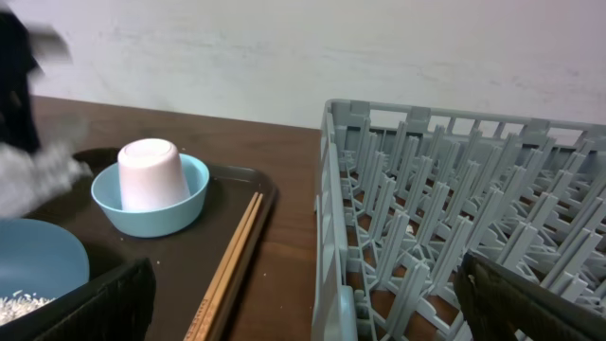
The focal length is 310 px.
How far back from the lens is the spot at column 47, row 101 in mm?
Answer:
631 mm
How far back from the lens is the spot at column 196, row 20 in mm?
Answer:
546 mm
How far back from the lens is the spot at column 120, row 136 in mm?
Answer:
524 mm
How far back from the lens is the spot at column 86, row 226 in mm?
Answer:
330 mm
